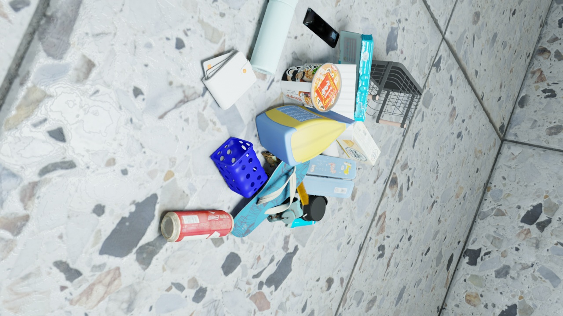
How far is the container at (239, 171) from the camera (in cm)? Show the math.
Edges: (225, 141), (257, 191)
Real size across the view ≈ 14.4 cm
Size in pixels = √((257 - 225)² + (191 - 141)²) = 59 px
Focal length ≈ 400 px
Depth = focal length × real size / size in pixels = 400 × 14.4 / 59 = 97.6 cm
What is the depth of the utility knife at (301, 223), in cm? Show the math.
Edges: (287, 226), (315, 221)
Real size across the view ≈ 9.2 cm
Size in pixels = √((315 - 287)² + (226 - 221)²) = 28 px
Depth = focal length × real size / size in pixels = 400 × 9.2 / 28 = 131.4 cm
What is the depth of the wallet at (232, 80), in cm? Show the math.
Edges: (204, 61), (234, 103)
Real size across the view ≈ 11.7 cm
Size in pixels = √((234 - 204)² + (103 - 61)²) = 52 px
Depth = focal length × real size / size in pixels = 400 × 11.7 / 52 = 90.0 cm
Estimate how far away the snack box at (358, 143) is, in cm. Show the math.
Edges: (347, 127), (374, 165)
Real size across the view ≈ 14.6 cm
Size in pixels = √((374 - 347)² + (165 - 127)²) = 47 px
Depth = focal length × real size / size in pixels = 400 × 14.6 / 47 = 124.3 cm
